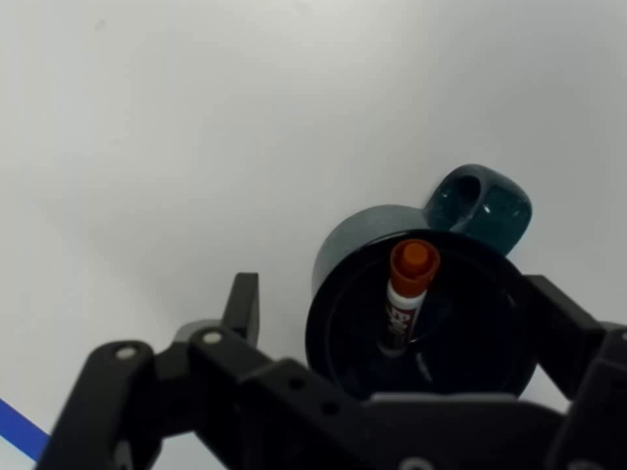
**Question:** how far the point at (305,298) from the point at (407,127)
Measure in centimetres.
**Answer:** Roughly 12 cm in a straight line.

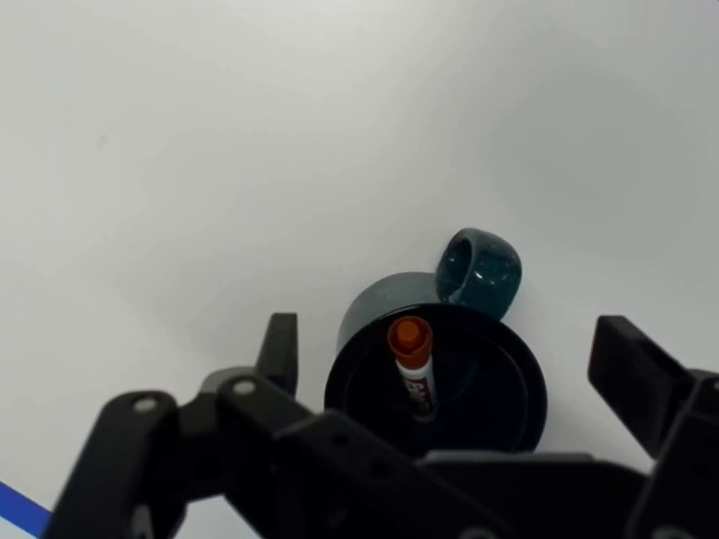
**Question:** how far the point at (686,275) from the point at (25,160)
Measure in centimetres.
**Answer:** Roughly 40 cm in a straight line.

